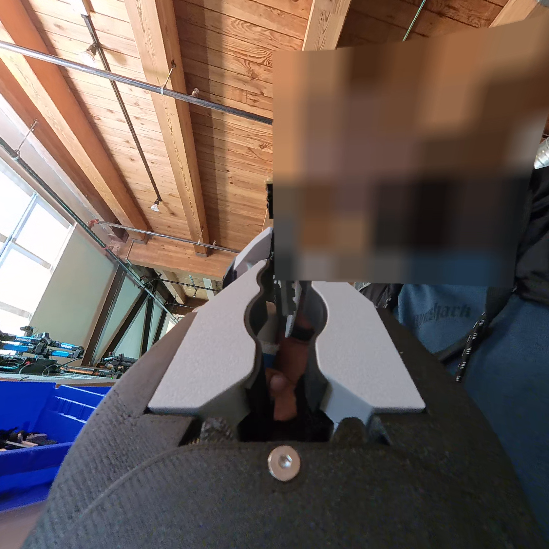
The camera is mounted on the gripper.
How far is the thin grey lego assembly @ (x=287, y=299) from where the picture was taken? 15 centimetres
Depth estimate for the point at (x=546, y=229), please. 22 centimetres
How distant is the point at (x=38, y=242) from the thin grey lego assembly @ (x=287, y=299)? 477 centimetres
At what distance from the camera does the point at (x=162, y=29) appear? 199 centimetres
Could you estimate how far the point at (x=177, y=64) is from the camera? 235 centimetres
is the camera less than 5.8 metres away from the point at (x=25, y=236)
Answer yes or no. yes
